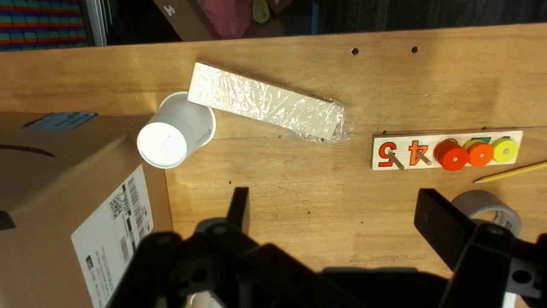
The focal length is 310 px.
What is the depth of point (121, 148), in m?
0.395
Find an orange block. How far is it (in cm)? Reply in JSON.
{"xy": [480, 154], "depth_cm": 46.3}
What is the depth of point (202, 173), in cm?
51.1
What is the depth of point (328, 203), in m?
0.523
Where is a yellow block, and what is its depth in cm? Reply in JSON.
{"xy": [506, 151], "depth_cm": 47.4}
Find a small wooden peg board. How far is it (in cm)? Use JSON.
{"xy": [404, 162], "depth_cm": 49.0}
